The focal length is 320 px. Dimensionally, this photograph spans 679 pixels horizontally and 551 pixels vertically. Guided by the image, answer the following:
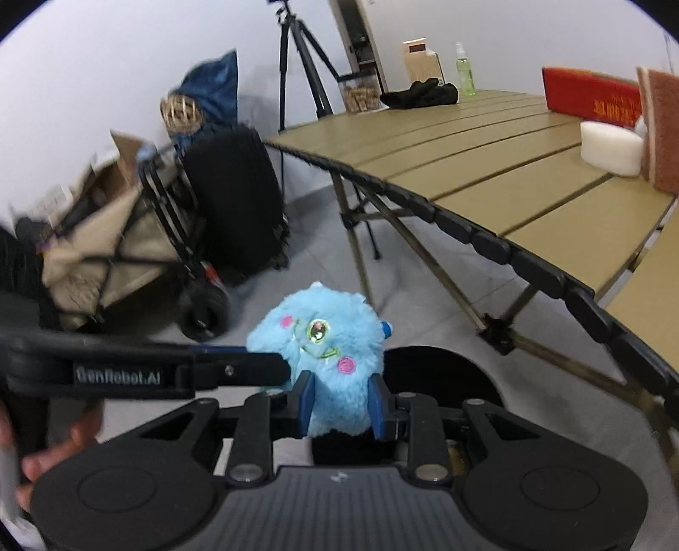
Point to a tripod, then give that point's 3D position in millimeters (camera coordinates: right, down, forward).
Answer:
(304, 54), at (-118, -858, 817)

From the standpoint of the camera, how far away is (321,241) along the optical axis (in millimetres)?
1230

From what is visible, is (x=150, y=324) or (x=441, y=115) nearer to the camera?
(x=441, y=115)

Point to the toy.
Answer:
(323, 343)

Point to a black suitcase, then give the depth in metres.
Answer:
[234,195], 0.938 metres

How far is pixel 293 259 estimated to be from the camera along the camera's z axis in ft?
3.91

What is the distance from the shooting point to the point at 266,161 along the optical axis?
3.147ft

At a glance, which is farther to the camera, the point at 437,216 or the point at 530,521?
the point at 437,216

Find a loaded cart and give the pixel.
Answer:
(106, 237)

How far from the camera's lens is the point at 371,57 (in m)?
2.71

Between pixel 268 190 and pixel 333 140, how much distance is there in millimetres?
658

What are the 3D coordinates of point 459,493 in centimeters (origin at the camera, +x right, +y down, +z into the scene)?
(2.2, 3.4, 4.8)

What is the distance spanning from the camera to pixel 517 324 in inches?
26.79

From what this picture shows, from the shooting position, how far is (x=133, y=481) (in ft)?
0.15

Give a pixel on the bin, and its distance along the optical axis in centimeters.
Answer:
[446, 373], 38.9 centimeters

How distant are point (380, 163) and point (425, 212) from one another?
0.10 m

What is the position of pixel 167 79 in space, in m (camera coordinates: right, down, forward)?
(-0.695, -0.917, 0.884)

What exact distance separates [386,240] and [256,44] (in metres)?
1.02

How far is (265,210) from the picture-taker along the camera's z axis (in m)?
1.01

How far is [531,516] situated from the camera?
36 mm

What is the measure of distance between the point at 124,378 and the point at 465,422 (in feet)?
0.36
